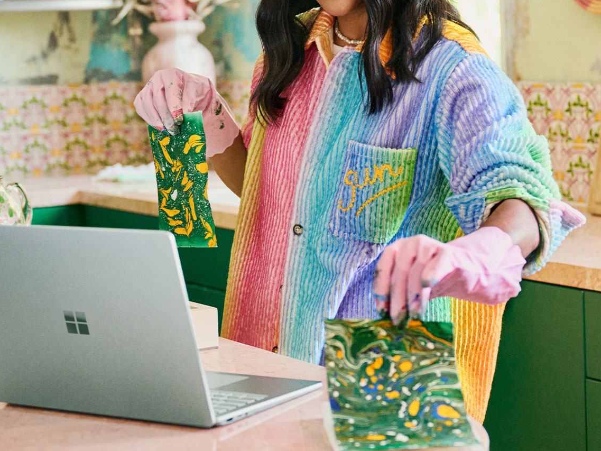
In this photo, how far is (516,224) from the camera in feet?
4.28

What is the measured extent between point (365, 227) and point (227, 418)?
1.95ft

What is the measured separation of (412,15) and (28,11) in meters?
2.91

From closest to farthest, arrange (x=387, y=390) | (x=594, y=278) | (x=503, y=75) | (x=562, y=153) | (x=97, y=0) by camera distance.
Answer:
(x=387, y=390) → (x=503, y=75) → (x=594, y=278) → (x=562, y=153) → (x=97, y=0)

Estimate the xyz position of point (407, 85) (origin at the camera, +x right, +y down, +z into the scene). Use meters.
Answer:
(0.16, -0.20, 1.59)

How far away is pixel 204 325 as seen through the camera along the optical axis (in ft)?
4.55

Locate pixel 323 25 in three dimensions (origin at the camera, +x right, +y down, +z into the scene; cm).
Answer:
(4, -33, 178)

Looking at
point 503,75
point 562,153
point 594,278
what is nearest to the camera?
point 503,75

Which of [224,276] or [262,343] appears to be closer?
[262,343]

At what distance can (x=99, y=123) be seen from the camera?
174 inches

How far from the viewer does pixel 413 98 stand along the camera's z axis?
158 centimetres

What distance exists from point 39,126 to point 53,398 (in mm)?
3314

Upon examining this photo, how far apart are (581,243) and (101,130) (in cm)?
256

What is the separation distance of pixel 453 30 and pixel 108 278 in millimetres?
787

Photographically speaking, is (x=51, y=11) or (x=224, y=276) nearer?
(x=224, y=276)

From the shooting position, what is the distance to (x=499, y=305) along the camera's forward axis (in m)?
1.69

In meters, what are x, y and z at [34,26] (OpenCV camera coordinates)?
(-1.04, -0.78, 4.26)

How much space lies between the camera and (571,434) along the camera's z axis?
216 cm

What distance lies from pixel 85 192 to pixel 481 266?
277 centimetres

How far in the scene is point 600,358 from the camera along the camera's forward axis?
6.86 feet

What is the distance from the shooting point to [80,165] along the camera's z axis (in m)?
4.39

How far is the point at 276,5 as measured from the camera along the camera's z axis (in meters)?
1.84

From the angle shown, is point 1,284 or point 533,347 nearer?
point 1,284
